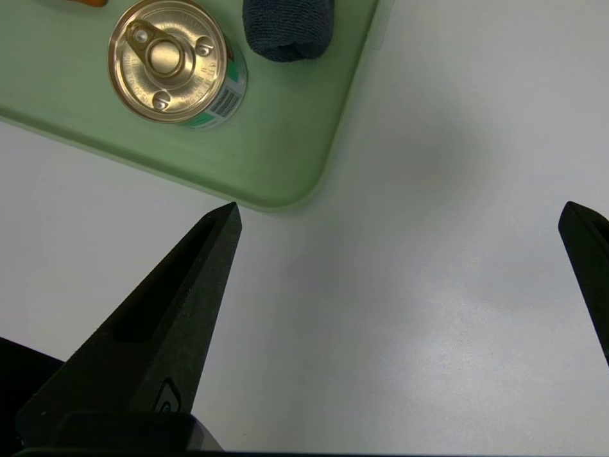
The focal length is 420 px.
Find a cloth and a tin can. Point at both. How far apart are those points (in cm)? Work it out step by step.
Cloth: at (289, 24), depth ≈ 19.9 cm
Tin can: at (178, 72), depth ≈ 21.7 cm
Offset across the image ≈ 6.4 cm
Depth offset = 21.7 - 19.9 = 1.8 cm
Distance = √(offset across the image² + depth offset²) = √(6.4² + 1.8²) = 6.6 cm
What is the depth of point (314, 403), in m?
0.26
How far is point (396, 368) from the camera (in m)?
0.25
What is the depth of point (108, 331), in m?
0.07
